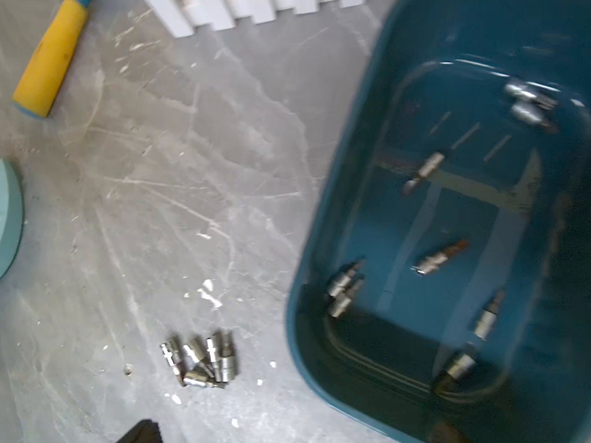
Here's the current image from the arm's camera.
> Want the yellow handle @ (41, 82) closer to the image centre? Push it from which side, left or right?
left
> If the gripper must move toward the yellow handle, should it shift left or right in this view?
left
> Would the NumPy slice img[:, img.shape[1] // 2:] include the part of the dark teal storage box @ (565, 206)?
yes
